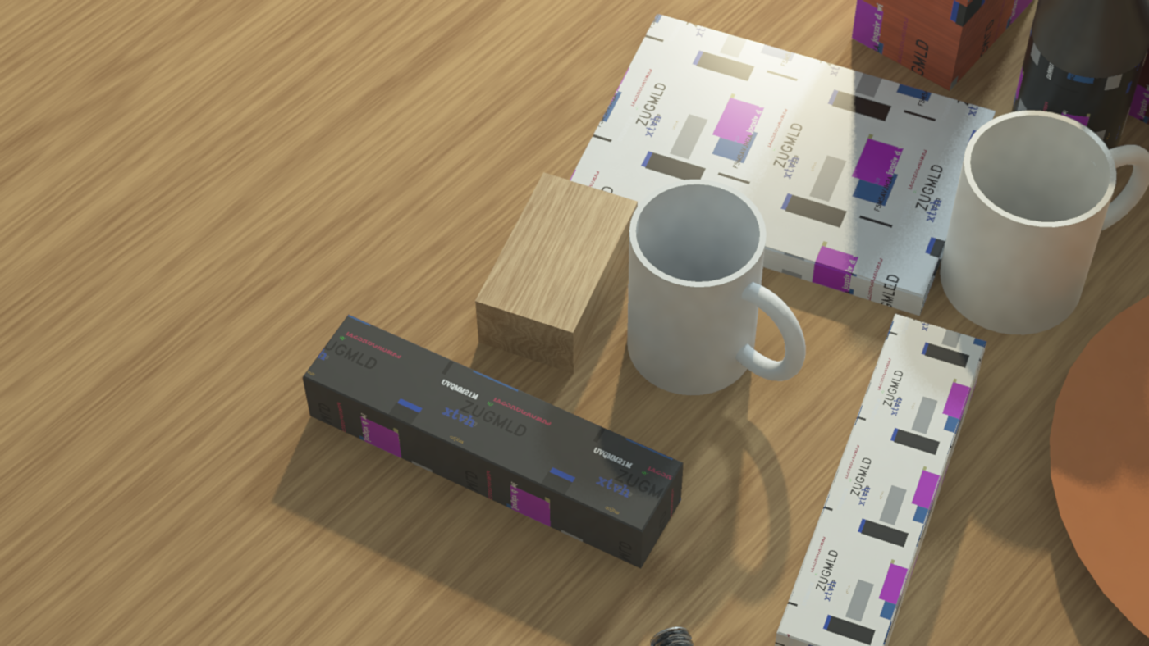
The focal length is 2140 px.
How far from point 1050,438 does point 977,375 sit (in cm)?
5.4

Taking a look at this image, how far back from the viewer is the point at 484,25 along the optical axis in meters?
1.255

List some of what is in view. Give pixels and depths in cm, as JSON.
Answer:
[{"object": "mug", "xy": [1035, 184], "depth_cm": 113.2}]

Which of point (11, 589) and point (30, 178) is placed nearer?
point (11, 589)

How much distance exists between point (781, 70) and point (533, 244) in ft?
0.648

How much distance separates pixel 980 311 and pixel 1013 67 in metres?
0.187

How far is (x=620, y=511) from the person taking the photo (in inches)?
40.14

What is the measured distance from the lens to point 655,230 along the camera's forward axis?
1.081 metres

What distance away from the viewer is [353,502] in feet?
3.498

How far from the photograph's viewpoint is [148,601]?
1035 millimetres

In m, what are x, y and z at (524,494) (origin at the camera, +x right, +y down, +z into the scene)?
(-0.025, 0.084, 1.044)

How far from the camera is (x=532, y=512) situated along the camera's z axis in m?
1.054

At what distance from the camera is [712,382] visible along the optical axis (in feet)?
3.593

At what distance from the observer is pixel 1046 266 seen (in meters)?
1.075

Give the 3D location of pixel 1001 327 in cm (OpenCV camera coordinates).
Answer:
(22.4, 0.2, 111.9)

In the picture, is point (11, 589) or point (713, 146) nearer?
point (11, 589)

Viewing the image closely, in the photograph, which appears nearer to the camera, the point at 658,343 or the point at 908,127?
the point at 658,343

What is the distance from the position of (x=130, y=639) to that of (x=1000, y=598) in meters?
0.418
